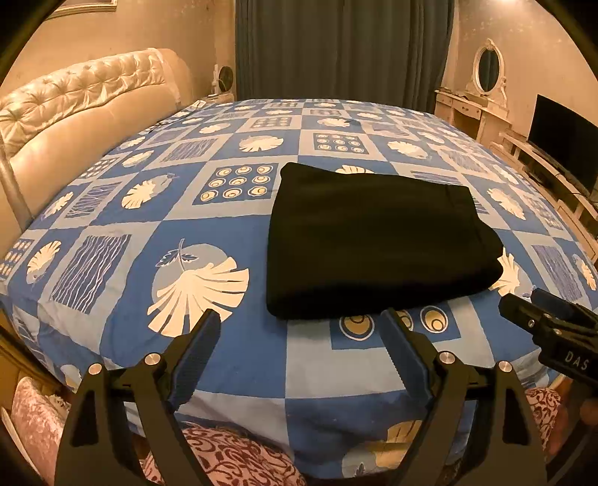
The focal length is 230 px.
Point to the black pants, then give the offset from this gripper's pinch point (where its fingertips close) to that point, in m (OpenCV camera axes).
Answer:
(377,243), offset (0.081, -0.043, 0.096)

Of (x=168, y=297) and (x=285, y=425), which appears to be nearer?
(x=285, y=425)

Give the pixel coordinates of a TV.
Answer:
[564, 138]

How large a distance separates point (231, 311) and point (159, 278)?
0.12m

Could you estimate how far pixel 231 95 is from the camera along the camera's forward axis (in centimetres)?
177.0

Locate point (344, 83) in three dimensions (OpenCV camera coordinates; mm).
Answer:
(558, -2058, 2239)

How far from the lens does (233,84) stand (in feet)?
7.12

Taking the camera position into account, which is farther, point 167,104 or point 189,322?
point 167,104

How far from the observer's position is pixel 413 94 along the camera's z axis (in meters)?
2.21

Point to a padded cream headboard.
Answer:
[86,108]

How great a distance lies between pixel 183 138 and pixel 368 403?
92.3cm

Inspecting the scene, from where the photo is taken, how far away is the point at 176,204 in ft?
1.25

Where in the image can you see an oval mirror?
[486, 71]

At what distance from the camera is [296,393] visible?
6.53 inches

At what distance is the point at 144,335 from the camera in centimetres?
19.4

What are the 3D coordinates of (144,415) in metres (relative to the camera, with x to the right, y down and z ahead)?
(-0.044, 0.046, 0.041)

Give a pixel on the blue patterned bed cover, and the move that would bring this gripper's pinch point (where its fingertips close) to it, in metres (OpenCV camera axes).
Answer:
(224,359), offset (-0.068, 0.063, 0.056)

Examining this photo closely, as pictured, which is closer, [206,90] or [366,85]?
[206,90]

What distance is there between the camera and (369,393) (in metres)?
0.16

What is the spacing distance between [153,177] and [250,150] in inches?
10.47

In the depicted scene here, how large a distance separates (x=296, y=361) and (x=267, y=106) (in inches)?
51.61

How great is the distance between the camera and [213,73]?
183.3cm
